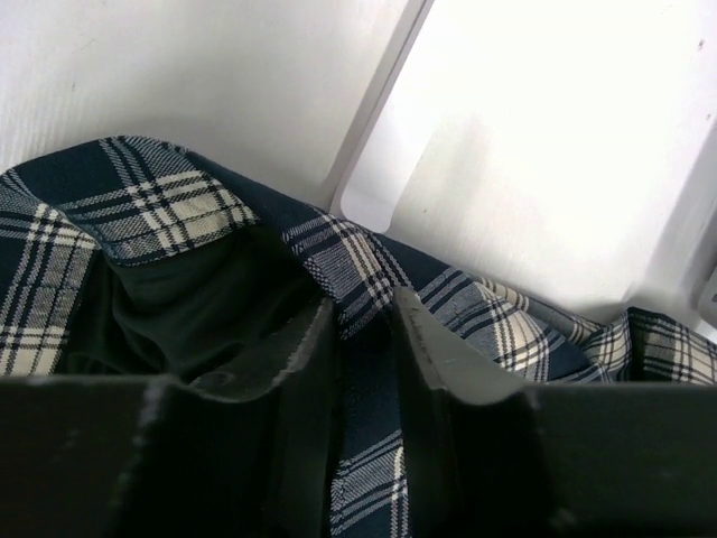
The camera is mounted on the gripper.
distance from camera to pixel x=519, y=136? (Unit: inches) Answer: Roughly 10.5in.
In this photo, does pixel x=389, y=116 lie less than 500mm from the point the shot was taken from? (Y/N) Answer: Y
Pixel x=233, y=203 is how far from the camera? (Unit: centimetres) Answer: Approximately 16.1cm.
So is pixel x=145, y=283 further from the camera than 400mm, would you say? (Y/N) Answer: N
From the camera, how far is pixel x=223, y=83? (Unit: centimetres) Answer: I'd say 19.5cm.
